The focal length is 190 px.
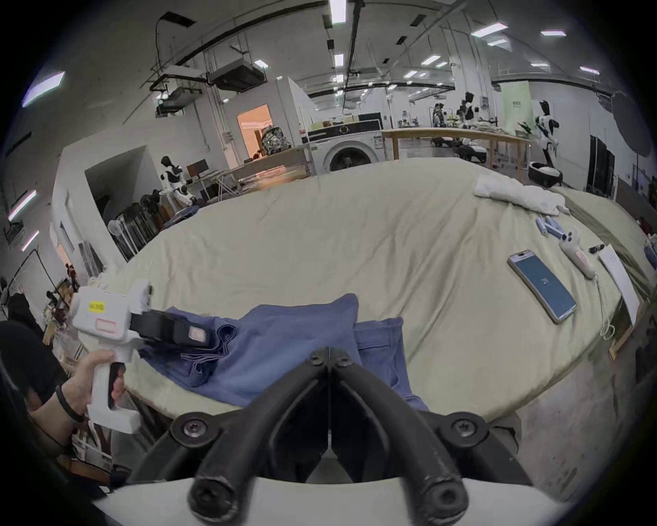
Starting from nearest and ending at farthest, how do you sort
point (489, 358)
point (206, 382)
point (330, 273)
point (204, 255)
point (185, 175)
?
point (489, 358)
point (206, 382)
point (330, 273)
point (204, 255)
point (185, 175)

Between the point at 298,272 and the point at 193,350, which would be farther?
the point at 298,272

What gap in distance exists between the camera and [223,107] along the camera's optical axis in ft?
14.73

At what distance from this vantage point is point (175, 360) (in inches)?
8.32

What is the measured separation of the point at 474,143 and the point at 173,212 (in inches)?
288.44

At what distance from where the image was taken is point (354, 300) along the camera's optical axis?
27.3 centimetres

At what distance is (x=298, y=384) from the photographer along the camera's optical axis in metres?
0.08

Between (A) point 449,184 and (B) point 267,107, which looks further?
(B) point 267,107

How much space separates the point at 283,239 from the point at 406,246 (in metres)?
0.29

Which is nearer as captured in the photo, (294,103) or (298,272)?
(298,272)

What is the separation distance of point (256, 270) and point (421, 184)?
58.6 cm

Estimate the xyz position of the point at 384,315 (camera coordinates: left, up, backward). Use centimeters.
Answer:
(-7.6, -7.1, -25.4)

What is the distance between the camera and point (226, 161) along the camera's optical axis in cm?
506.0

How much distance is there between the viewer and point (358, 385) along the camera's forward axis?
80 mm

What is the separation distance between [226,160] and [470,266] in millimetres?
6726

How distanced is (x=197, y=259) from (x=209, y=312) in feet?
0.91

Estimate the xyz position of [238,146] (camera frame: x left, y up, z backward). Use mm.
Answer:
(3069, 3965, -5397)

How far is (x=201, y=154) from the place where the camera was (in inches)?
183.18

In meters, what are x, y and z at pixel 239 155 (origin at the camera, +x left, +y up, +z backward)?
(3.051, 3.697, -5.582)

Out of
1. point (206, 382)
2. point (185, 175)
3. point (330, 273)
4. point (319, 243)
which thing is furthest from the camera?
point (185, 175)

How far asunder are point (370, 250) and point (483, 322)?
0.24 m

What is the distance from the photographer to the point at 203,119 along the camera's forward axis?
13.606 feet

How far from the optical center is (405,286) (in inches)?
11.10
